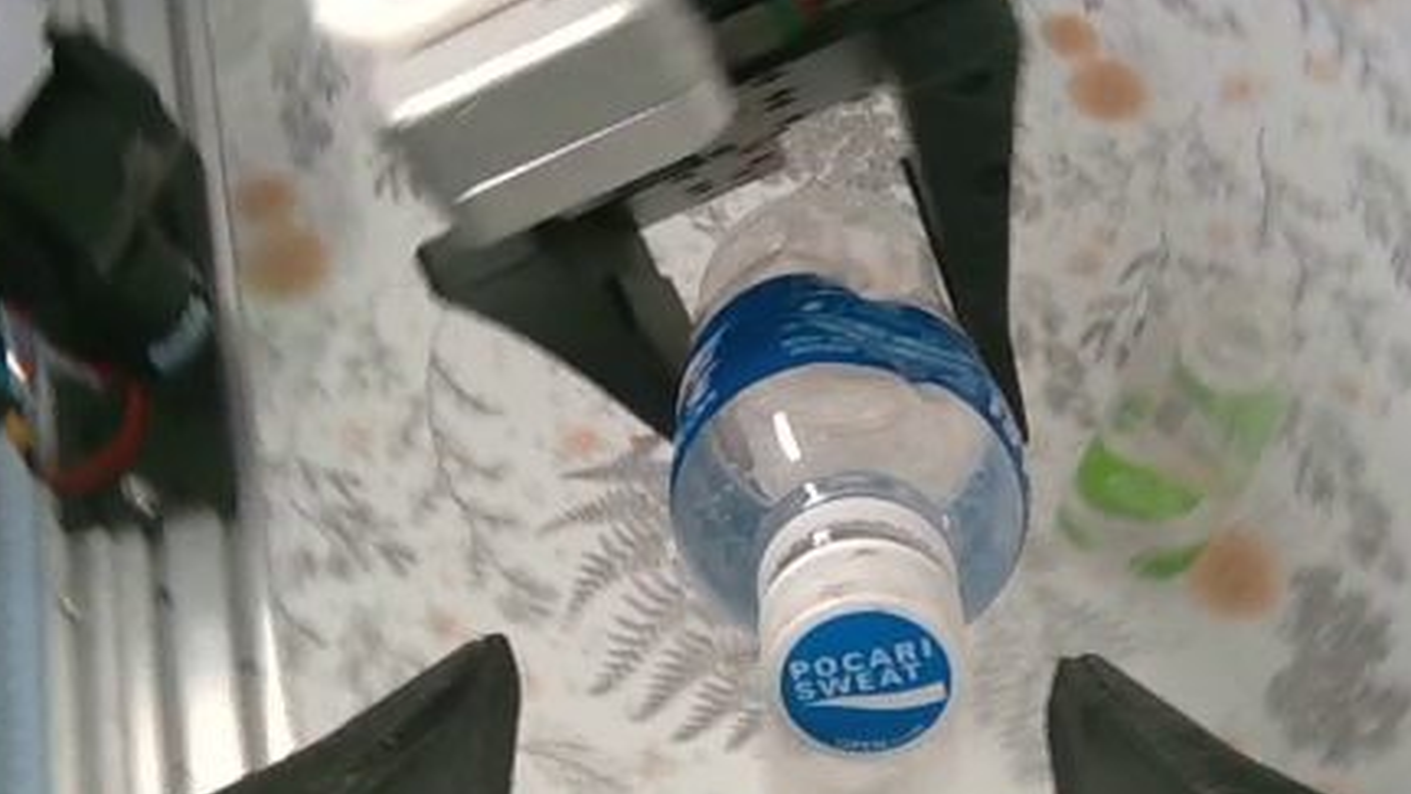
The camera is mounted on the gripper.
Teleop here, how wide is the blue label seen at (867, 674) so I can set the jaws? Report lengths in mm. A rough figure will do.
24
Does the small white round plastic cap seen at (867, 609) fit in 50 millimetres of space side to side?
Yes
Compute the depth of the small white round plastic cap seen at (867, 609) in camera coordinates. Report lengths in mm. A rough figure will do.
179
